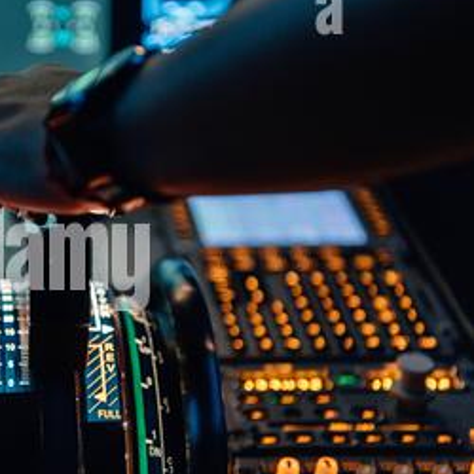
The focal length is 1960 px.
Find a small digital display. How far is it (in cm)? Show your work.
Pixel: (277, 220)
Endpoints: (194, 218), (361, 222)
Size in pixels = √((361 - 194)² + (222 - 218)²) = 167 px
Physical size ≈ 10.1 cm
Distance from the camera = focal length × physical size / size in pixels = 1960 × 10.1 / 167 = 118.5 cm
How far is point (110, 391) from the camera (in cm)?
81.4
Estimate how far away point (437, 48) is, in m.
0.538
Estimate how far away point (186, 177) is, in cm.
59.0
